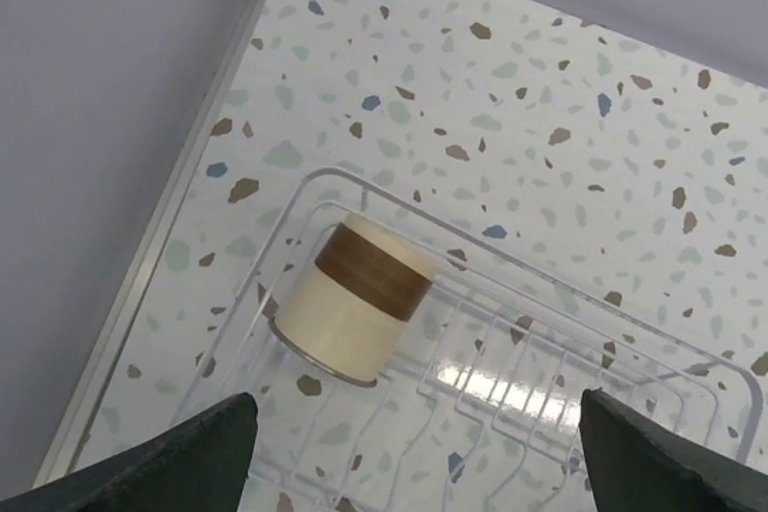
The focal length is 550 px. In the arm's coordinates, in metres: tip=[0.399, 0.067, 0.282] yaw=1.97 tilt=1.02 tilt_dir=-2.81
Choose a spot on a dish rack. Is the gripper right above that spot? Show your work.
Dish rack: pixel (420, 507)
Going straight down, the gripper lands at: (390, 402)
Error right in the image ≈ 0.023 m
Error up in the image ≈ -0.076 m
Image right, in the arm's axes = (cos(yaw), sin(yaw)) = (cos(1.97), sin(1.97)) = (-0.389, 0.921)
Image up, in the arm's axes = (-sin(yaw), cos(yaw)) = (-0.921, -0.389)
Move = error right × image right + error up × image up = 0.023 × (-0.389, 0.921) + (-0.076) × (-0.921, -0.389) = (0.061, 0.051) m
Goal = tip + move = (0.399, 0.067) + (0.061, 0.051) = (0.460, 0.118) m
Distance to move = √(0.061² + 0.051²) = 0.080 m
Lined up (within 0.02 m)? 0.080 ≥ 0.02, so no
